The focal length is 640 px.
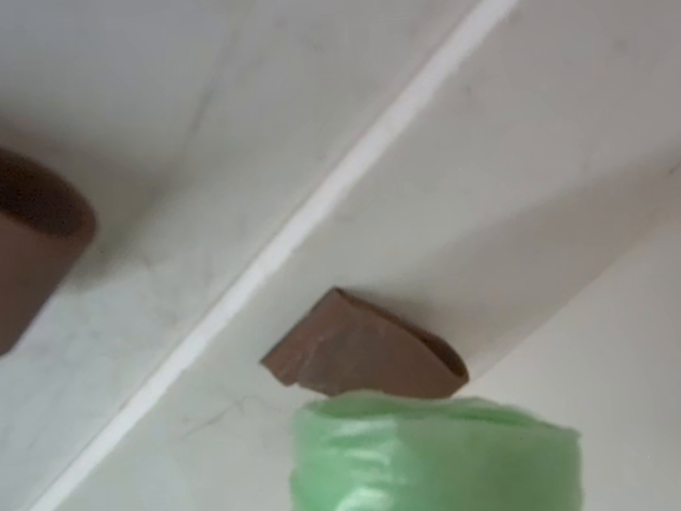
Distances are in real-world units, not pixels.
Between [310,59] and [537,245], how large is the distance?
2.42 inches

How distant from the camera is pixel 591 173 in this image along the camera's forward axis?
111mm

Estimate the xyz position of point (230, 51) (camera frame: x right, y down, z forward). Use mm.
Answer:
(-11, -20, 76)

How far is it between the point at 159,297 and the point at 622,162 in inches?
3.17

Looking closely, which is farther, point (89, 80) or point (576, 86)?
point (576, 86)

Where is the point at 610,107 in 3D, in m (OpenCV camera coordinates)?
(0.043, -0.021, 0.100)

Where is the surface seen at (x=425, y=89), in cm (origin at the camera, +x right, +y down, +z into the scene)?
(1.2, -1.9, 8.6)

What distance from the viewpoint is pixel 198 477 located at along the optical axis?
137 mm

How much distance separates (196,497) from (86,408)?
44 millimetres

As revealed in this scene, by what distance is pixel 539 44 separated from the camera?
0.086 meters

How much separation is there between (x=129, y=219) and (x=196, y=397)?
1.54 inches

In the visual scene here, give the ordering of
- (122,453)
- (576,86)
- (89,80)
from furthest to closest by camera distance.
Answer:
(122,453), (576,86), (89,80)

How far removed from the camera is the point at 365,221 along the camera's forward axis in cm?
9.8

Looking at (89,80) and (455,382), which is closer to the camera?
(89,80)

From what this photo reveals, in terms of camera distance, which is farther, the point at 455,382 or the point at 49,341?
the point at 455,382

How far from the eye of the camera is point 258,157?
3.39 inches

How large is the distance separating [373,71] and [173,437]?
7.4 cm

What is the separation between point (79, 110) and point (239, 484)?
0.097 m

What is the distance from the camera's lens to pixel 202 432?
0.404ft

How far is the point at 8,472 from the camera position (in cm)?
11.5

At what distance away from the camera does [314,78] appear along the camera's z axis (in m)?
0.081

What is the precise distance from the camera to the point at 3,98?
0.071m

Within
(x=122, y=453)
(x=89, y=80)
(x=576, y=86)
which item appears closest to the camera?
(x=89, y=80)
